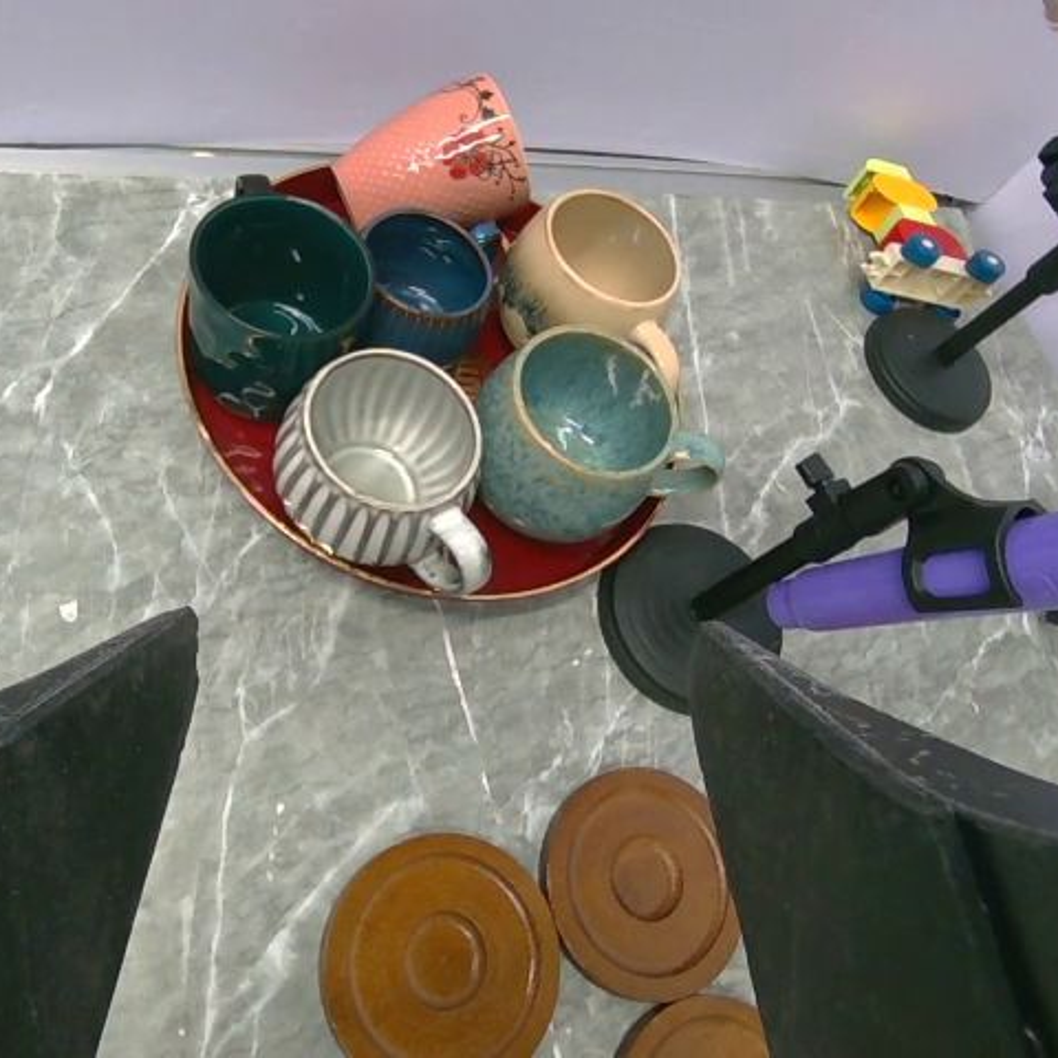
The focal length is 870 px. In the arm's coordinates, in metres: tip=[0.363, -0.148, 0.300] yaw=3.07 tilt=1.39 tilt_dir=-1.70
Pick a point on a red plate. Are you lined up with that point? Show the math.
Red plate: at (530, 567)
Going straight down, the gripper lands at: (263, 859)
Error right in the picture ≈ 0.123 m
Error up in the picture ≈ 0.158 m
Picture right, in the arm's axes = (cos(yaw), sin(yaw)) = (cos(3.07), sin(3.07)) = (-0.997, 0.072)
Picture up, in the arm's axes = (-sin(yaw), cos(yaw)) = (-0.072, -0.997)
Move = error right × picture right + error up × picture up = 0.123 × (-0.997, 0.072) + 0.158 × (-0.072, -0.997) = (-0.134, -0.149) m
Goal = tip + move = (0.363, -0.148) + (-0.134, -0.149) = (0.229, -0.297) m
Distance to move = √((-0.134)² + (-0.149)²) = 0.200 m
Lined up (within 0.02 m)? 0.200 ≥ 0.02, so no
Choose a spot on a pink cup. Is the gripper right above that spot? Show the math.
Pink cup: at (446, 155)
Going straight down, the gripper lands at: (263, 859)
Error right in the picture ≈ 0.042 m
Error up in the picture ≈ 0.364 m
Picture right, in the arm's axes = (cos(yaw), sin(yaw)) = (cos(3.07), sin(3.07)) = (-0.997, 0.072)
Picture up, in the arm's axes = (-sin(yaw), cos(yaw)) = (-0.072, -0.997)
Move = error right × picture right + error up × picture up = 0.042 × (-0.997, 0.072) + 0.364 × (-0.072, -0.997) = (-0.068, -0.360) m
Goal = tip + move = (0.363, -0.148) + (-0.068, -0.360) = (0.295, -0.508) m
Distance to move = √((-0.068)² + (-0.360)²) = 0.366 m
Lined up (within 0.02 m)? 0.366 ≥ 0.02, so no
